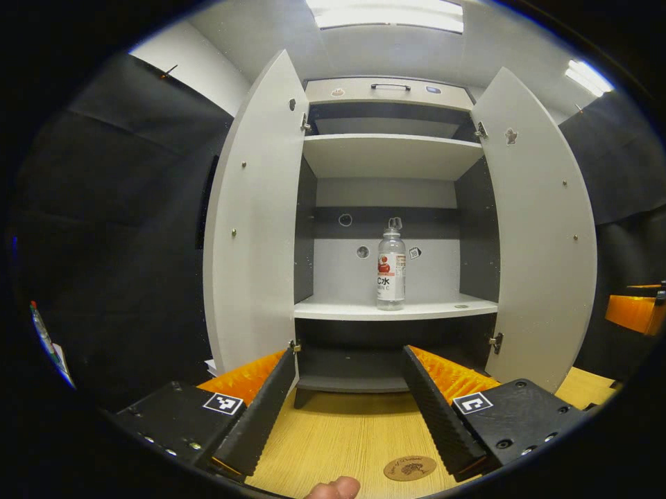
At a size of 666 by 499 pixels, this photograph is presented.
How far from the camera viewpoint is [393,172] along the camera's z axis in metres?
0.627

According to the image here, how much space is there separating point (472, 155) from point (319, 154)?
39.9 cm

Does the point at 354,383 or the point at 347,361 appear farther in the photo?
the point at 347,361

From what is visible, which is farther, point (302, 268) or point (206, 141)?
point (206, 141)

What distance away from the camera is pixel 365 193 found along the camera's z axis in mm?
678

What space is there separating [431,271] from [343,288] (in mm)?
284

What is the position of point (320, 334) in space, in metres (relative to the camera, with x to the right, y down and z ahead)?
(-0.046, 0.304, 0.666)

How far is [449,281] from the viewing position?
0.646 m

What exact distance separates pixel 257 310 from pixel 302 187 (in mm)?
364

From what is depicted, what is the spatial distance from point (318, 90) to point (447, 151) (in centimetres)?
39.4

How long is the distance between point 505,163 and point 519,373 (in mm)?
486

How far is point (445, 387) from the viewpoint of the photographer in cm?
8.3

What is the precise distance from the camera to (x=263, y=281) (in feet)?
0.970

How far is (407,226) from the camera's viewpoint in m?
0.663

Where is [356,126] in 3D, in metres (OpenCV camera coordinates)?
(0.059, -0.418, 0.576)

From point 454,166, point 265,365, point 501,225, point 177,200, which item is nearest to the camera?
point 265,365

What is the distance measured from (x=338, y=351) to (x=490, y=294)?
1.519ft

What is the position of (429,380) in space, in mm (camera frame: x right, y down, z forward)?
(49, 79, 91)

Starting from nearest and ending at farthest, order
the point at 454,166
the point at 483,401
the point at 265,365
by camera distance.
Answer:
the point at 483,401
the point at 265,365
the point at 454,166

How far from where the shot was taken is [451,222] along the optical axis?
0.647 metres

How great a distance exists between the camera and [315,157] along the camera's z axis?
548 millimetres

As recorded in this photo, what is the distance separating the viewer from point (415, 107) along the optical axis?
45.0cm

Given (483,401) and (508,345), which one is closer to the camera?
(483,401)
